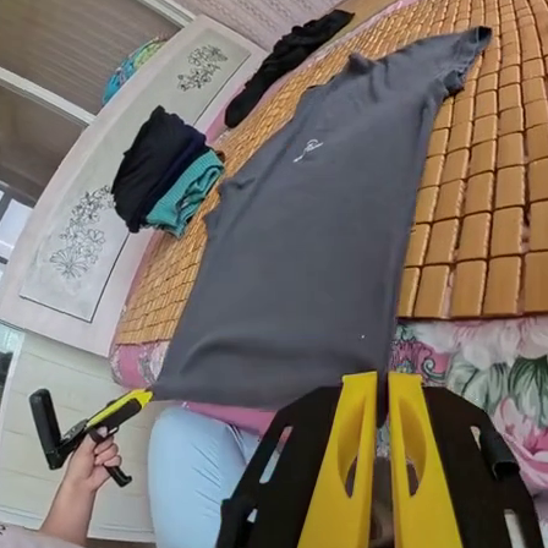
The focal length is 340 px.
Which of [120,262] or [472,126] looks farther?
[120,262]

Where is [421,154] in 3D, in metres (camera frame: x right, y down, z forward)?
(0.116, -0.107, 0.272)

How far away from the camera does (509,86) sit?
23.8 centimetres

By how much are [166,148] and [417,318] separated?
843mm

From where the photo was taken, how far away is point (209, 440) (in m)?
0.488

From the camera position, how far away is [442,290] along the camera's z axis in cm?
18.9

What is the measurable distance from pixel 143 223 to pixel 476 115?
85.3cm

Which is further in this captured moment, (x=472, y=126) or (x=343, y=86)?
(x=343, y=86)

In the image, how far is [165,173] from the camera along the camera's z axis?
88.9cm

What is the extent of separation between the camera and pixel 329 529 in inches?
2.18

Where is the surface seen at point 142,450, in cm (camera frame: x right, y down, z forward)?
(-63.5, 72.8, 139.2)

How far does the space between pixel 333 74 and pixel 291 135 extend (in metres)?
0.213

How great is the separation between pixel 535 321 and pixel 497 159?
129 millimetres

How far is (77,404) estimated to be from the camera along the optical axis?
127.2 cm

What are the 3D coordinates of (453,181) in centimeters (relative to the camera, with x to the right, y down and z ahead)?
(12.5, -7.5, 23.2)

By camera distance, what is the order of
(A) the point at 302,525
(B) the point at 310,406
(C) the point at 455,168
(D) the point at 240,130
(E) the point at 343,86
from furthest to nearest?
1. (D) the point at 240,130
2. (E) the point at 343,86
3. (C) the point at 455,168
4. (B) the point at 310,406
5. (A) the point at 302,525

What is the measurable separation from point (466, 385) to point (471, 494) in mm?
114

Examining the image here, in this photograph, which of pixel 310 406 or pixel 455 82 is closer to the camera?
pixel 310 406

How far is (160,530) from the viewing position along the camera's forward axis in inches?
16.34

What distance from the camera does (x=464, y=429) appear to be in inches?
2.83

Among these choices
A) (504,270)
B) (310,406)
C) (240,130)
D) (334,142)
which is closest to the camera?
(310,406)

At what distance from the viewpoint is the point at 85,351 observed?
4.222ft

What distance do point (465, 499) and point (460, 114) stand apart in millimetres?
312
